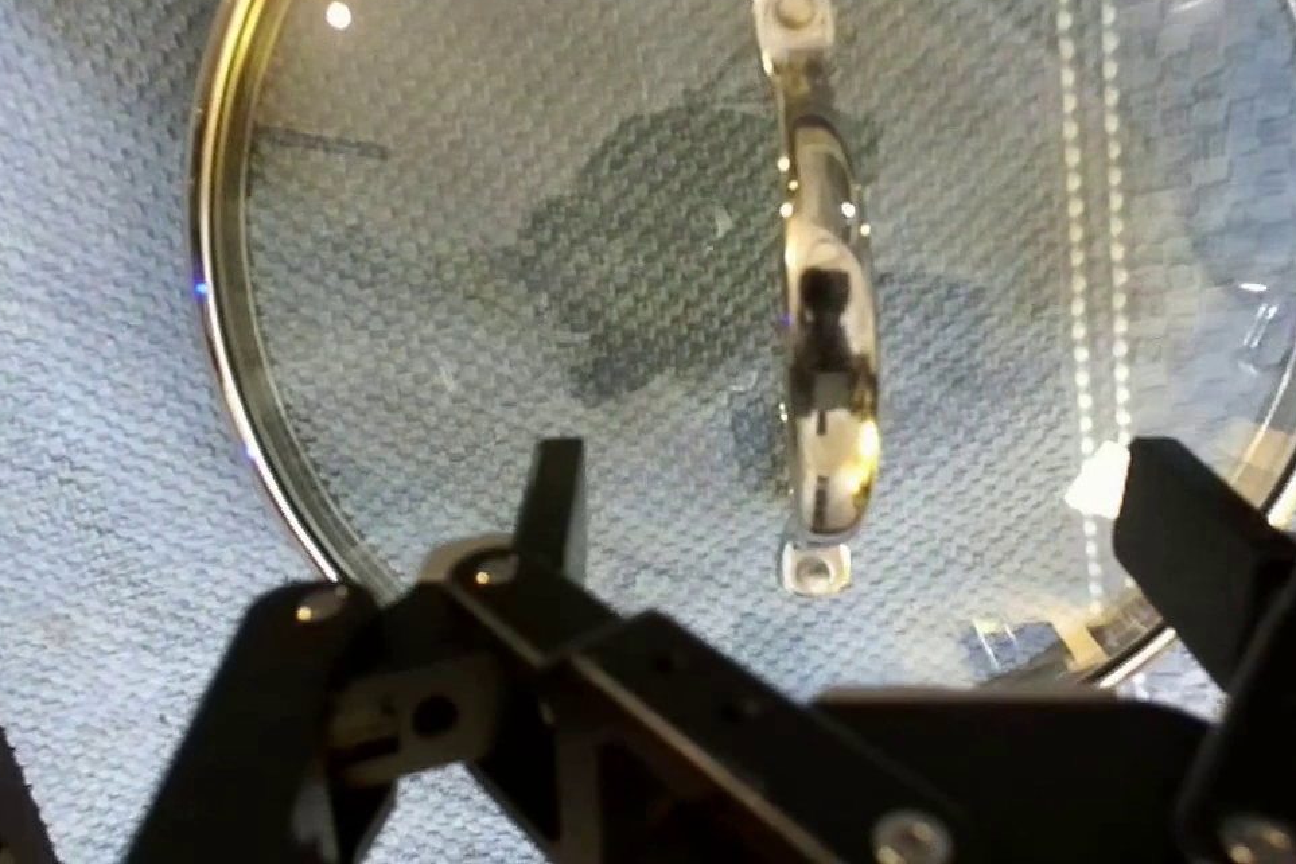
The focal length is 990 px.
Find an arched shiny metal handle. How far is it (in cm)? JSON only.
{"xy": [825, 256], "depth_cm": 15.8}
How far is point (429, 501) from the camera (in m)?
0.23
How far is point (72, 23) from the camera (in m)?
0.20
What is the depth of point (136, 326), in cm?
22.3
